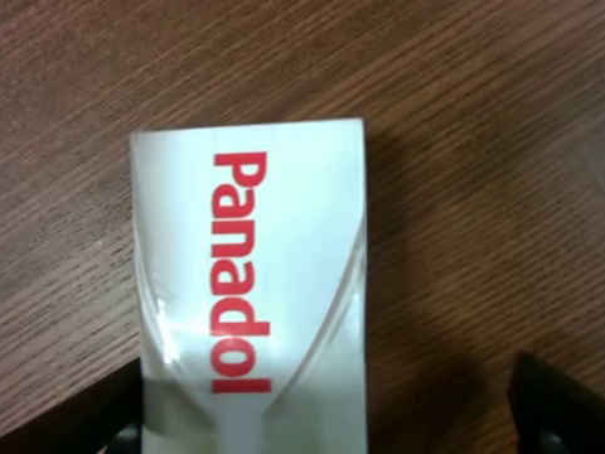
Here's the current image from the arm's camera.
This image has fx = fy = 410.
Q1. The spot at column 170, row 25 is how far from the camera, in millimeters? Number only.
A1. 118

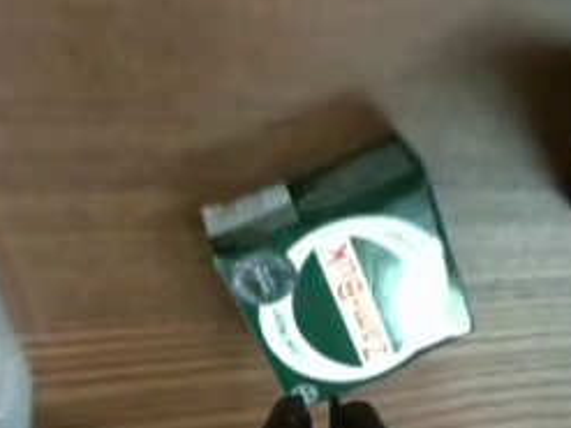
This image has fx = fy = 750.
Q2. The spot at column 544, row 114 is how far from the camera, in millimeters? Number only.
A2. 228

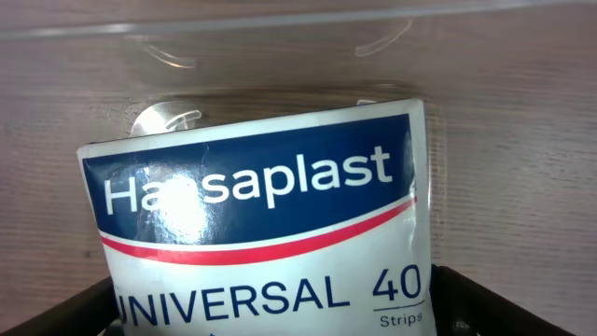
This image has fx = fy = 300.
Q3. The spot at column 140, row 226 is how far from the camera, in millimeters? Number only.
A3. 64

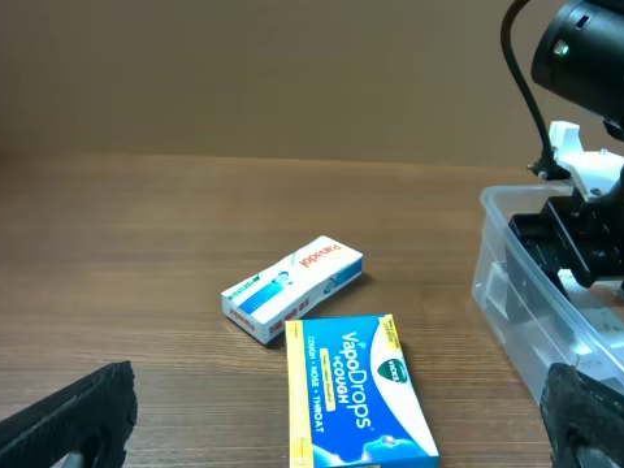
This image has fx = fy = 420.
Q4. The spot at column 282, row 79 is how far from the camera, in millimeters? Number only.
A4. 561

